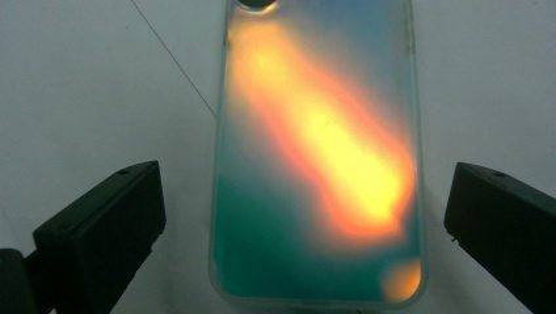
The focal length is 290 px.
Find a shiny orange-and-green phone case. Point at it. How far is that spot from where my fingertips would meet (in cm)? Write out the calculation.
Where the fingertips would meet: at (300, 173), depth ≈ 11.2 cm
Shiny orange-and-green phone case: at (317, 157), depth ≈ 11.0 cm
Ahead = object depth − fingertip depth = 11.0 − 11.2 = -0.2 cm
Right of the fingertips ≈ 0.7 cm
Down from the fingertips ≈ -0.6 cm
Distance = √(ahead² + right² + down²) = √((-0.2)² + 0.7² + (-0.6)²) = 0.9 cm
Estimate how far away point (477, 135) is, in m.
0.109
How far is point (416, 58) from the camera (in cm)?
11.6
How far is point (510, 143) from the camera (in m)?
0.108
